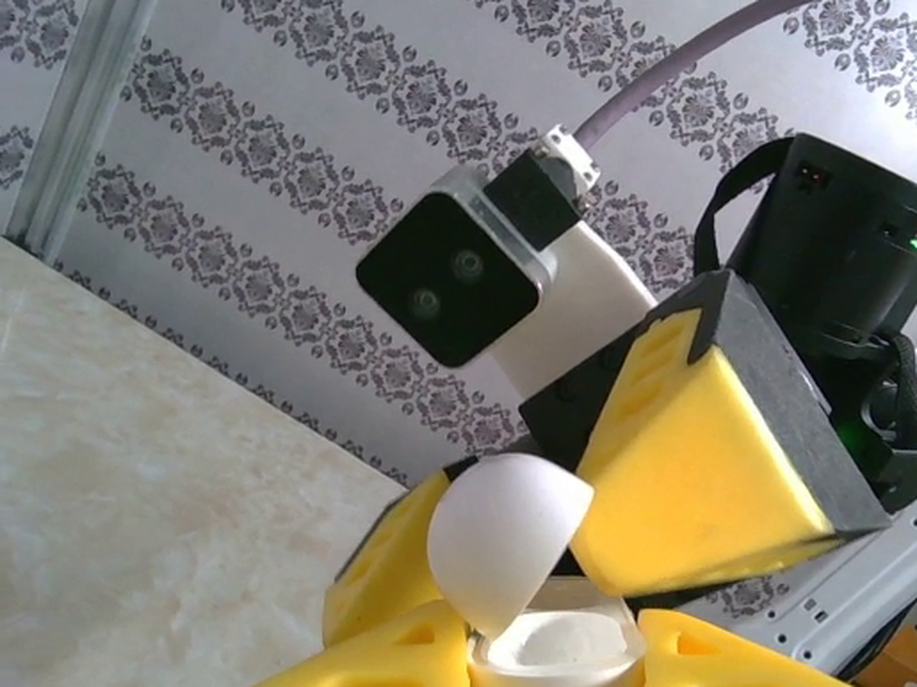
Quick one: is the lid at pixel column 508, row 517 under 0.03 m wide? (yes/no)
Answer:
Yes.
